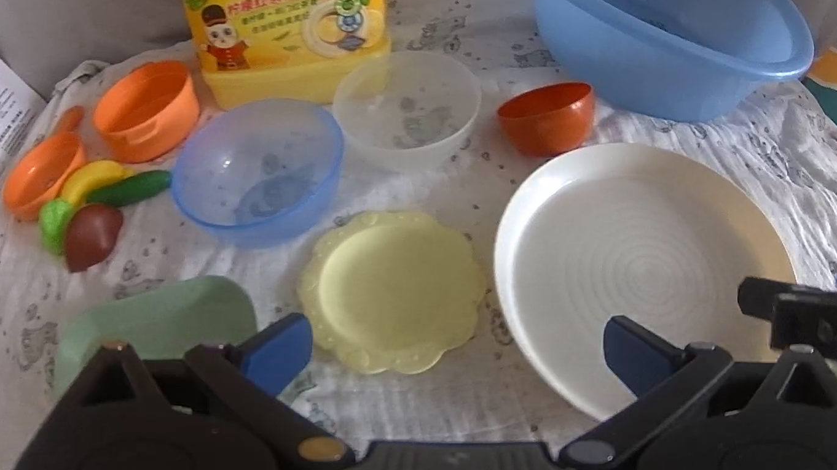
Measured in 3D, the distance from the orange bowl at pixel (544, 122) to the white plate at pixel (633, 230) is 9 cm.
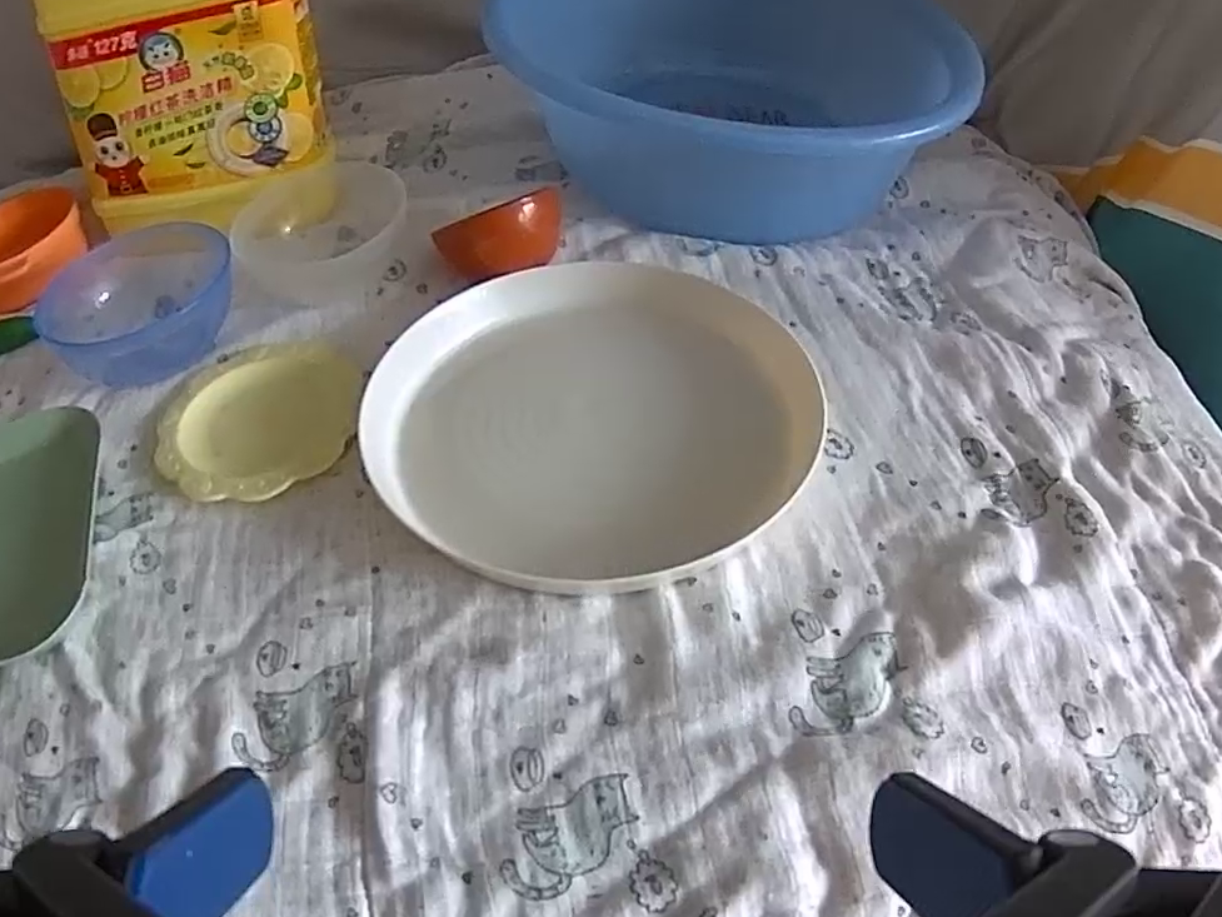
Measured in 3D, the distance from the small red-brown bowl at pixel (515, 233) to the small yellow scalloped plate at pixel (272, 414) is 14 cm.
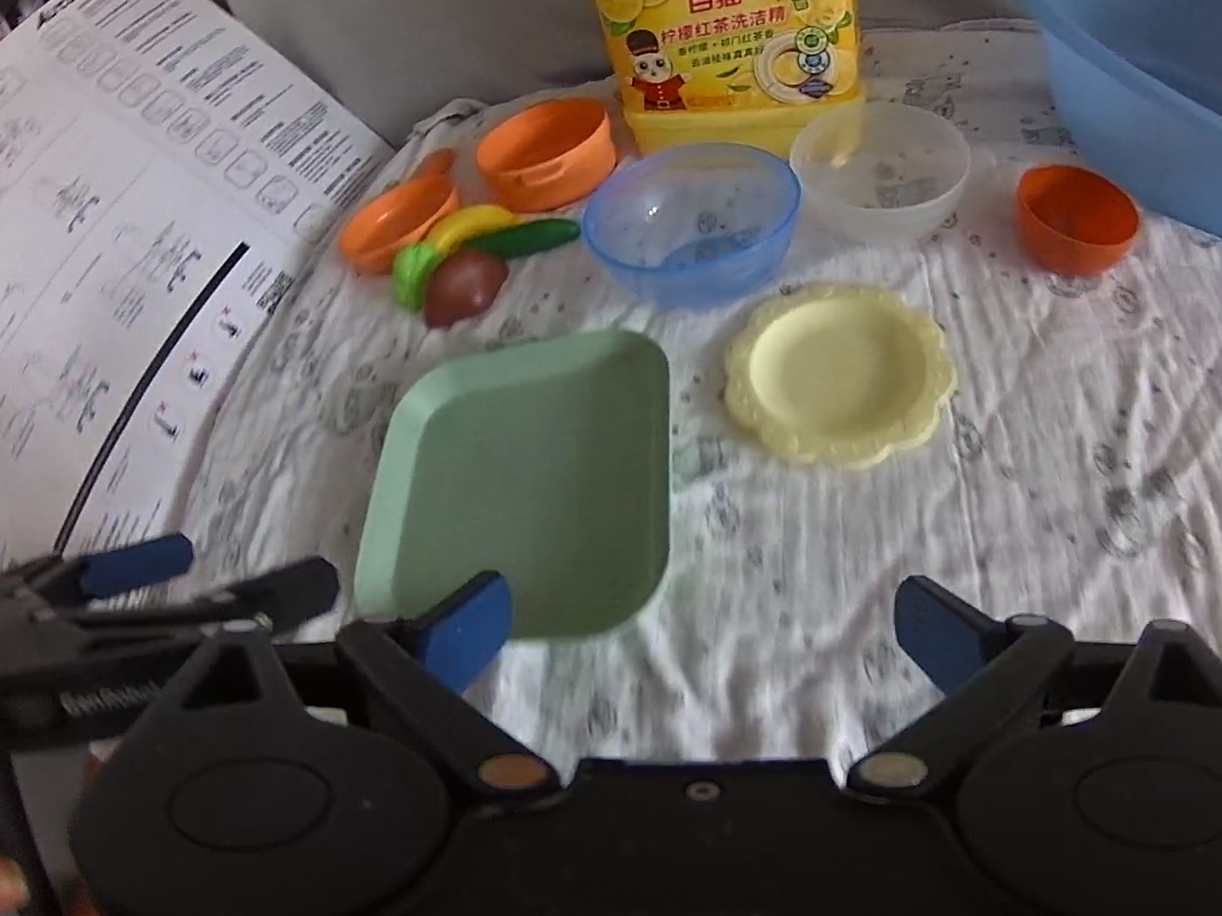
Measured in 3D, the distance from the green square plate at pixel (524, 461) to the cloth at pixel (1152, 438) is 27 cm.
